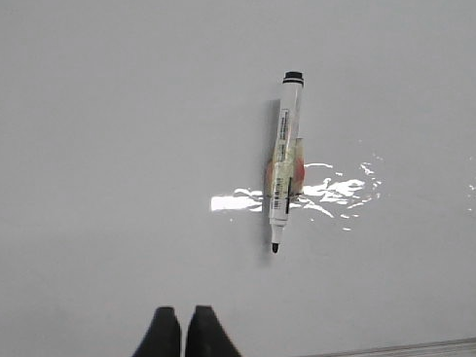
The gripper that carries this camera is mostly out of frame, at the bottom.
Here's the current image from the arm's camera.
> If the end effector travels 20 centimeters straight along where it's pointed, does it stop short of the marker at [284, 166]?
yes
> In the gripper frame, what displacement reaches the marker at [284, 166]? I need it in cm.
7.9 centimeters to the right, 2.7 centimeters down, 24.7 centimeters forward
